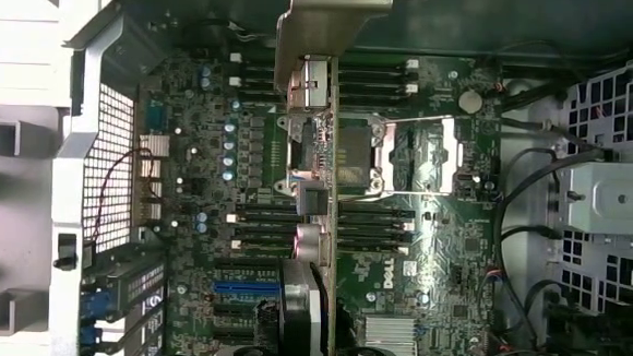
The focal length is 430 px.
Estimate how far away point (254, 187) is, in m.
0.368
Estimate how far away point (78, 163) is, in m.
0.224
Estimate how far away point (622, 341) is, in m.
0.288
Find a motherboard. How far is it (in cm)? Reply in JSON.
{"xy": [413, 154], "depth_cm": 36.8}
